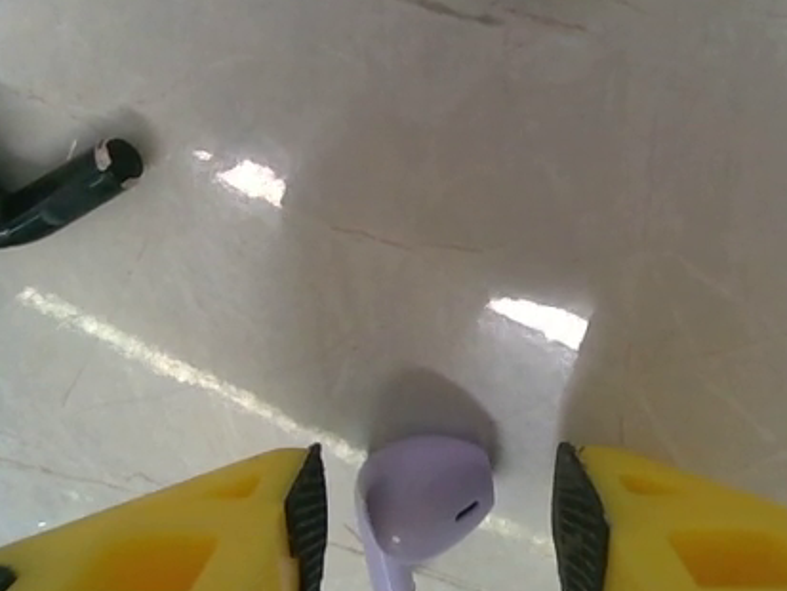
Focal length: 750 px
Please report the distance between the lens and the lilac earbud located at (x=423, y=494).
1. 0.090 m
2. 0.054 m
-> 1
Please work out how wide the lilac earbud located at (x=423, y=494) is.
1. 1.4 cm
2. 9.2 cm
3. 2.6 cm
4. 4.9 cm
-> 1
